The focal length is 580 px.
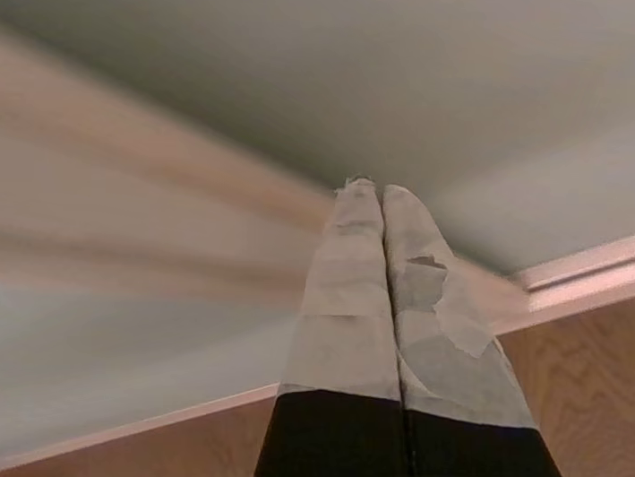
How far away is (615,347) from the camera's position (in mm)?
637

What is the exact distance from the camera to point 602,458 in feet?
2.041

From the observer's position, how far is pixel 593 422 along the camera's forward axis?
0.632 meters

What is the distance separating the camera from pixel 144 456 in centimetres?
86.4

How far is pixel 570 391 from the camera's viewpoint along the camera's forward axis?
647mm

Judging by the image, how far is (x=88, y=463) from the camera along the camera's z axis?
0.905 meters

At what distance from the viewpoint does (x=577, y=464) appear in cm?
63.0
